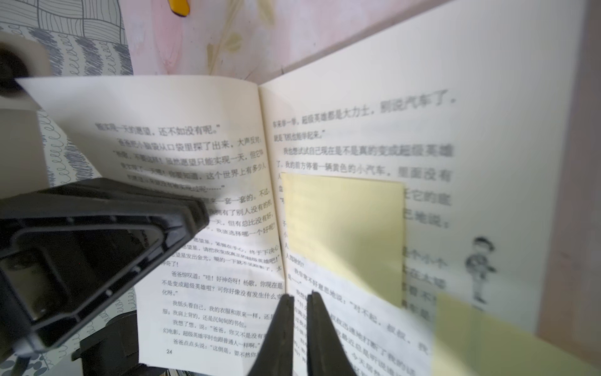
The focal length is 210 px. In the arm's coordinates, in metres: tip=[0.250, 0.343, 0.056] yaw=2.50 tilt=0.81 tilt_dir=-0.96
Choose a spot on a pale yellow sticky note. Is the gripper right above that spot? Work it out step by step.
Pale yellow sticky note: at (344, 234)
Spot straight below the gripper: (337, 273)
Offset right in the image ~ 0.004 m
Offset up in the image ~ 0.024 m
Image right, in the arm's axes = (cos(yaw), sin(yaw)) = (cos(2.50), sin(2.50)) = (-0.801, 0.598)
Image up, in the arm's axes = (-sin(yaw), cos(yaw)) = (-0.598, -0.801)
Move = offset right * image right + offset up * image up = 0.004 * (-0.801, 0.598) + 0.024 * (-0.598, -0.801) = (-0.018, -0.017) m
New position = tip + move = (0.250, 0.343) + (-0.018, -0.017) = (0.232, 0.326) m
Length of the move = sqrt((-0.018)**2 + (-0.017)**2) = 0.025 m
Lined up (within 0.02 m)? 0.025 >= 0.02, so no
